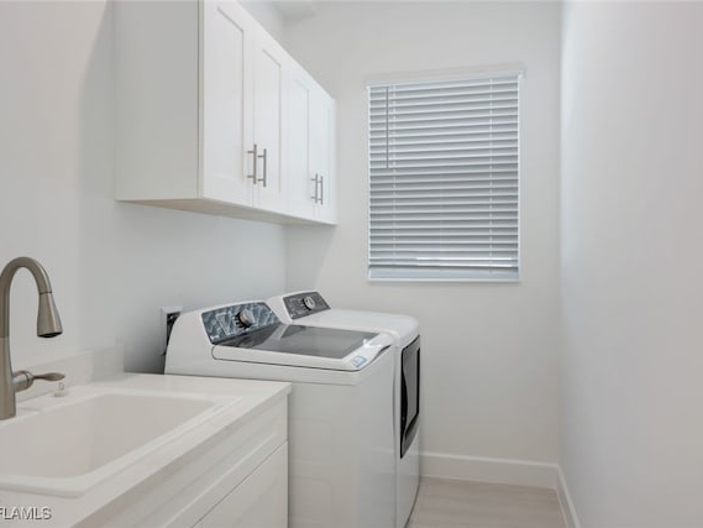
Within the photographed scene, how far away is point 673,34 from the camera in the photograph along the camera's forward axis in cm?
102

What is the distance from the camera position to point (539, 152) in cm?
270

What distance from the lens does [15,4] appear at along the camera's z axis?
1356 millimetres

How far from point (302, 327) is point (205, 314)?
1.65 feet

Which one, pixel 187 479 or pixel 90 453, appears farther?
pixel 90 453

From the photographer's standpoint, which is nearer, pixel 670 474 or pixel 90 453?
pixel 670 474

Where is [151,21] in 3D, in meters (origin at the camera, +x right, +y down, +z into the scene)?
(-0.64, -0.78, 1.66)

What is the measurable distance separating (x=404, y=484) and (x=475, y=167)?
1663 mm

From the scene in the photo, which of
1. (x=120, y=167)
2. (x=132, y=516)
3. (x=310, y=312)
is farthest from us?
(x=310, y=312)

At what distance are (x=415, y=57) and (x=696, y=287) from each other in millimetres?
2311

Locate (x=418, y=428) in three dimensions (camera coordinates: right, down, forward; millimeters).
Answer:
(338, 832, 2600)

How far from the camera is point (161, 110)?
1647 millimetres

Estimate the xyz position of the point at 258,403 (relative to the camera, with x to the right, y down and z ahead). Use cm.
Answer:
(-25, 37, 138)

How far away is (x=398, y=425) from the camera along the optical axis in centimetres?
211

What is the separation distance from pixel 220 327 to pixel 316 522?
0.72m

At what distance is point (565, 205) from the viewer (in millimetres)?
2476

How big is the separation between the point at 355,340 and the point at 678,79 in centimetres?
131

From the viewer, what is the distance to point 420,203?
2907mm

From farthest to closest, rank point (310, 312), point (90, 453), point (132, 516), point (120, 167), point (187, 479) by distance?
point (310, 312) > point (120, 167) > point (90, 453) > point (187, 479) > point (132, 516)

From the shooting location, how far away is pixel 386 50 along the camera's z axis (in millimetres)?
2921

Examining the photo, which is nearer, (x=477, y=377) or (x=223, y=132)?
(x=223, y=132)

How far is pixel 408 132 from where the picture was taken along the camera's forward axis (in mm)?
2924

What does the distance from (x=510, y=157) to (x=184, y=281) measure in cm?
180
